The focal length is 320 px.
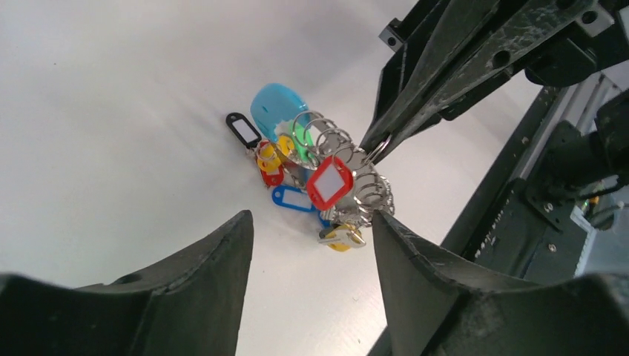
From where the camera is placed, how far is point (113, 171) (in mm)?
287

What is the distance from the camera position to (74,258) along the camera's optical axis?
0.830 ft

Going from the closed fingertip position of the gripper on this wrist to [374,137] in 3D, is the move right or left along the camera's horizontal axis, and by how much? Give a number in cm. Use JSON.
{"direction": "right", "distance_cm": 3.2}

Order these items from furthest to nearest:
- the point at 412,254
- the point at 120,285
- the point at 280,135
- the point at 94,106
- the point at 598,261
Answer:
1. the point at 598,261
2. the point at 94,106
3. the point at 280,135
4. the point at 412,254
5. the point at 120,285

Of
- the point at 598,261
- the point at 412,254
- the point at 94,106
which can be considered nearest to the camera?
the point at 412,254

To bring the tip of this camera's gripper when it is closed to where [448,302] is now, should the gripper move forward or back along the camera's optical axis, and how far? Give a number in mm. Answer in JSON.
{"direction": "back", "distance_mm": 84}

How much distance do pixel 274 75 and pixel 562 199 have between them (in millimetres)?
413

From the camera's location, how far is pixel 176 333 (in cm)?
6.7

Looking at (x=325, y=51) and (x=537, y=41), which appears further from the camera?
(x=325, y=51)

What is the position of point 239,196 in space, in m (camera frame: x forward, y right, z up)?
(0.313, -0.076, -0.015)

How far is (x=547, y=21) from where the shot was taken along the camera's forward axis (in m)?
0.14

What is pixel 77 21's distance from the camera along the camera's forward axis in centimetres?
33.4

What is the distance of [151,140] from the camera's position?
1.013ft

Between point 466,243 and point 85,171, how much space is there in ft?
1.32

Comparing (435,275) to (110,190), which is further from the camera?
(110,190)

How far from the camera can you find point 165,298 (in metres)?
0.06

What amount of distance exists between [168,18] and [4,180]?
0.23 meters

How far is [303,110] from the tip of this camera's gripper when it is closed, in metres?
0.08

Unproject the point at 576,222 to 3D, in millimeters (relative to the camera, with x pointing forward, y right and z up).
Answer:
(430, 352, -56)

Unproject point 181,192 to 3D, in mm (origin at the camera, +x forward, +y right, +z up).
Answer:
(298, -127, -11)

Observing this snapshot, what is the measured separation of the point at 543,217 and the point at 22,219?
552mm

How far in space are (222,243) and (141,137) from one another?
256 mm

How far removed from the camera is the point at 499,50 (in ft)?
0.50

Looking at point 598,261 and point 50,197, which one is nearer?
point 50,197

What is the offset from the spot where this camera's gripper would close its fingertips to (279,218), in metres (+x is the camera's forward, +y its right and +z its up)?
(0.166, -0.035, -0.020)

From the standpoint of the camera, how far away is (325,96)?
39.4 centimetres

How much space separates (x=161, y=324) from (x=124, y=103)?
1.044 feet
